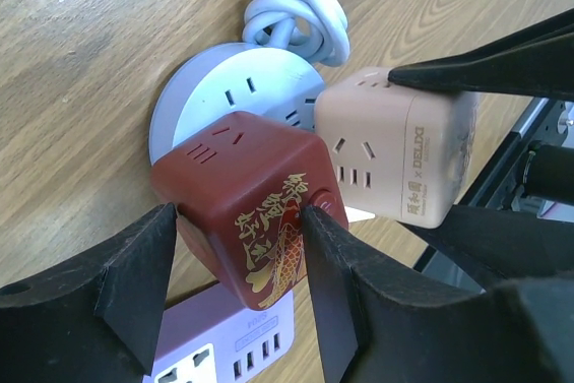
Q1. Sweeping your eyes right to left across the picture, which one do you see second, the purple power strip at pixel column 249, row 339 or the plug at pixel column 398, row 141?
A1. the purple power strip

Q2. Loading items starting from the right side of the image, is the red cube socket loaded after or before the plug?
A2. after

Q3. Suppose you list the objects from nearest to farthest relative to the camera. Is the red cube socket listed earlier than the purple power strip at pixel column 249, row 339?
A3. yes

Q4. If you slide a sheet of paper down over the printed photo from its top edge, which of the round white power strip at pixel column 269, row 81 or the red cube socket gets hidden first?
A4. the round white power strip

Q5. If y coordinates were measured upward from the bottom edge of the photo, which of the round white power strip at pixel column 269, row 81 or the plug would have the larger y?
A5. the round white power strip

